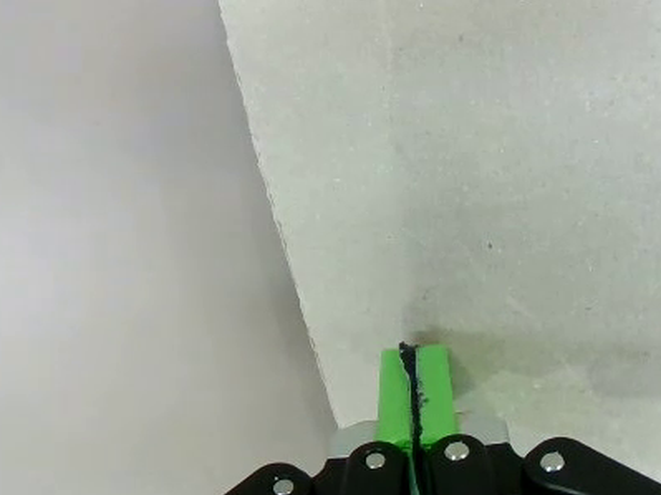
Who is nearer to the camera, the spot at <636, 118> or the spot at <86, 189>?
The spot at <636, 118>.
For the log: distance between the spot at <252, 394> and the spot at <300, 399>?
20 mm.
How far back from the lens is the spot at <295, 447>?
247 mm.
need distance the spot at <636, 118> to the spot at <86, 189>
204 mm.
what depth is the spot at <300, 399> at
240 mm.
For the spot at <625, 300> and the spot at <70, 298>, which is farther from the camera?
The spot at <70, 298>.
